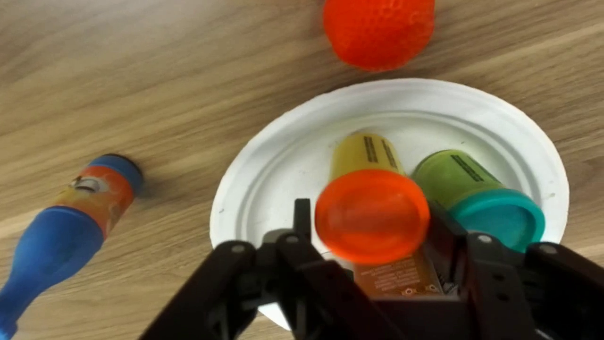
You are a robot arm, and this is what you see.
closer to viewer the plate at <273, 174> vs the teal-lidded jar at <458, 184>: The teal-lidded jar.
closer to viewer the point at <417, 265> vs the point at <391, 182>: The point at <391, 182>.
closer to viewer the point at <412, 146> vs the point at <141, 211>: The point at <412, 146>.
closer to viewer the point at <78, 168> vs the point at <62, 276>: The point at <62, 276>.
the point at <89, 246> depth estimate: 17.3 centimeters.
spatial distance the plate at <273, 174> to the teal-lidded jar at <458, 184>: 10.1 centimeters.
